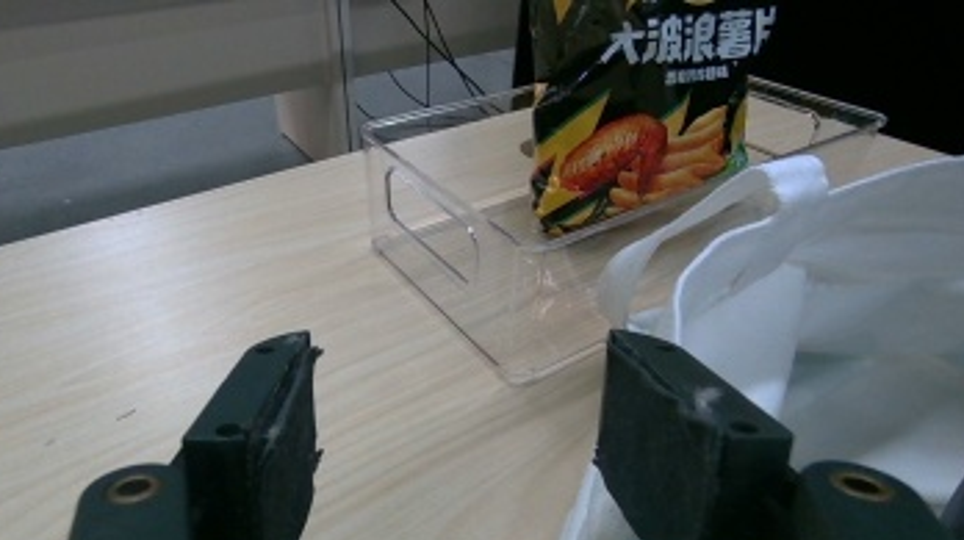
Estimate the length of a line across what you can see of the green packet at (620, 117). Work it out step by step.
True size ≈ 11.6 cm
Edge pixels: (533, 117), (743, 117)
Size in pixels = 743 − 533 = 210 px
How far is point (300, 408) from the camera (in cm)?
8.8
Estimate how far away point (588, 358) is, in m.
0.306
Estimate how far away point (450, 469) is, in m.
0.255
